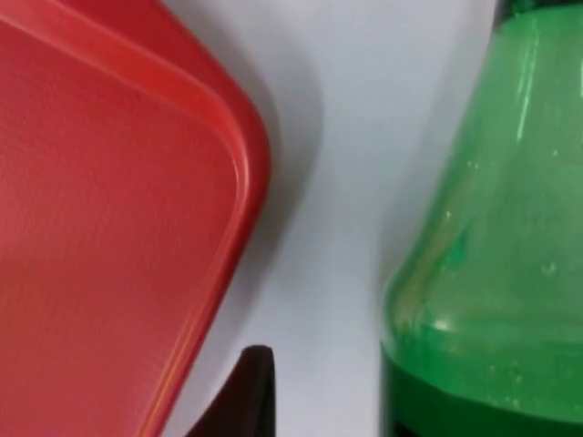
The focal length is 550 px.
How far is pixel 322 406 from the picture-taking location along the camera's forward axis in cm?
14.5

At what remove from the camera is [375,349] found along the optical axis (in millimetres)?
139

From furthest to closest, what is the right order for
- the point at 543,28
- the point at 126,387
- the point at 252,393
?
1. the point at 126,387
2. the point at 543,28
3. the point at 252,393

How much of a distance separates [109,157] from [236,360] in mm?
65

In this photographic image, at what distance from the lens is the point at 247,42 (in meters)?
0.141

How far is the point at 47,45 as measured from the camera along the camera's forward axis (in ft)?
0.505

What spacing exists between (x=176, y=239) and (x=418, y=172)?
6.4 cm

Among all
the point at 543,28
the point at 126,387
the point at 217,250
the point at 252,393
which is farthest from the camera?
the point at 126,387

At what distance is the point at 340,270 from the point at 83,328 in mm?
78

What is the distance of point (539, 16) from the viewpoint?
0.117 m

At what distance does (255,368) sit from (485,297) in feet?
0.198

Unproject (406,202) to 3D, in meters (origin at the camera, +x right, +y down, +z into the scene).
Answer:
(0.028, -0.008, 0.133)

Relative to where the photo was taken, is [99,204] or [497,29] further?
[99,204]

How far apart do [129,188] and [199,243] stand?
0.026 m

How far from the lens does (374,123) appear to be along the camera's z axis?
0.438ft

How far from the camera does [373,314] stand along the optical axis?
138 mm

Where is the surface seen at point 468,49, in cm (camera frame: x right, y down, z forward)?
(4.0, -4.1, 12.5)

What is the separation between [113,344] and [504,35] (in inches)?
5.03

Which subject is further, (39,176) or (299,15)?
(39,176)

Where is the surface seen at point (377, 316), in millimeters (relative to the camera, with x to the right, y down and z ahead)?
(22, 20, 138)

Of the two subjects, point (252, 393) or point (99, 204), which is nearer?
point (252, 393)

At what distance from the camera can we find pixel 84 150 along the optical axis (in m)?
0.154

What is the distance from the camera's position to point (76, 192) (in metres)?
0.157
